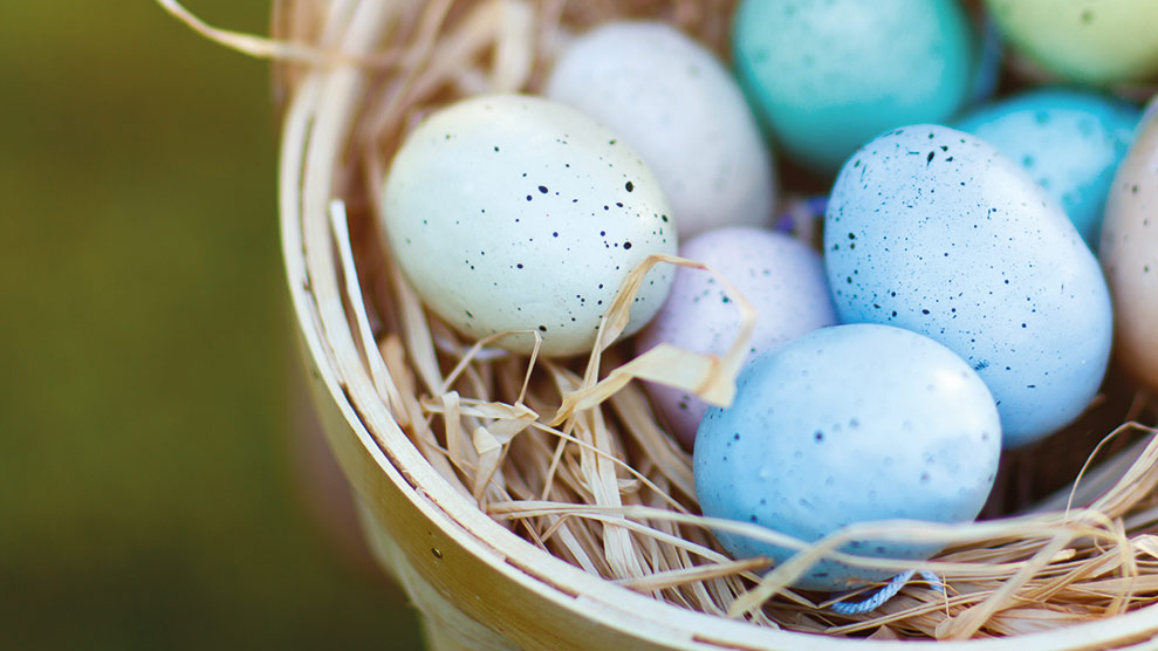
Q: How long is it, the blue speckled egg near 971,269?
A: 54 mm
Q: Depth of the blue speckled egg near 971,269 from the viewer?
A: 322 mm
